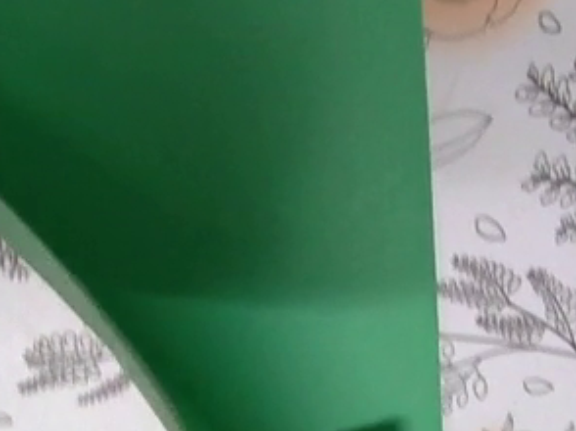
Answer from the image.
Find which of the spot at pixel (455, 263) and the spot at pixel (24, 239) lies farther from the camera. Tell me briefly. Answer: The spot at pixel (455, 263) sits farther back.
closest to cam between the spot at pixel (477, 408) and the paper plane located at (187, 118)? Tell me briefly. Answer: Looks like the paper plane located at (187, 118).
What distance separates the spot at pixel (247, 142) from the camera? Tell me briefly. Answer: It's 10.8 cm away.
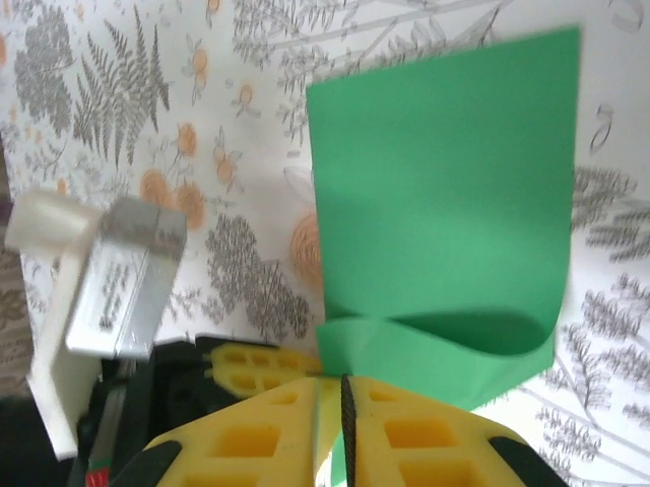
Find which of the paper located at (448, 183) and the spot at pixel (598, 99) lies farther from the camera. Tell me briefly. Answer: The paper located at (448, 183) sits farther back.
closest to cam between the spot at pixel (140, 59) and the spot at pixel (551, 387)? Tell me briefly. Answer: Looks like the spot at pixel (551, 387).
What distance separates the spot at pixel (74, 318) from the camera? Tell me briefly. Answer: It's 11.3 cm away.
